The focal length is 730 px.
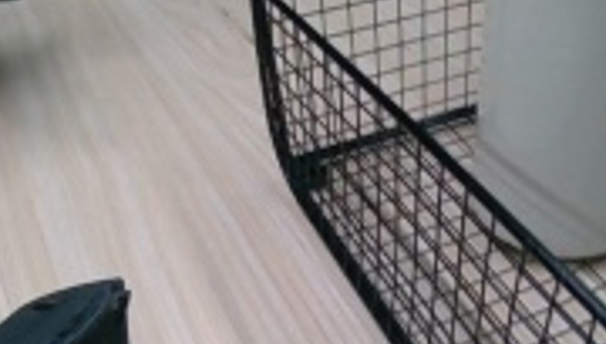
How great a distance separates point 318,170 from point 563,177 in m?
0.128

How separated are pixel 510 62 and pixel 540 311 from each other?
9.8 centimetres

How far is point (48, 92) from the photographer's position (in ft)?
1.509

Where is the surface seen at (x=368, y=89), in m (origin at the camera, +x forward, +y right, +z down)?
(0.235, 0.021, -0.026)

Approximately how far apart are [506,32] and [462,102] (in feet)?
0.529

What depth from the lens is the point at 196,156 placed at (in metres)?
0.393

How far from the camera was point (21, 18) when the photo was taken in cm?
55.0

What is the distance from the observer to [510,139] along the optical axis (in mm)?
278

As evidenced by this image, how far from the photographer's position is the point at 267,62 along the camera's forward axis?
342 millimetres

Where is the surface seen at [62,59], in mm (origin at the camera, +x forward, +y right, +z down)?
(494, -152, -70)

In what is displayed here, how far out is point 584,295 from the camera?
0.493 ft

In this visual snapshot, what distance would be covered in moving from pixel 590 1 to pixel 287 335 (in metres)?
0.163

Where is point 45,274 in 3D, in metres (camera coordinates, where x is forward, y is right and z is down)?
(0.327, -0.112, 0.046)

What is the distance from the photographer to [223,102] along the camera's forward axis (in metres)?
0.436

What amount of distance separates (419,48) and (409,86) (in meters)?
0.048

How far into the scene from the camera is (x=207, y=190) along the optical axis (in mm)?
368

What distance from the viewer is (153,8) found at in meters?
0.549
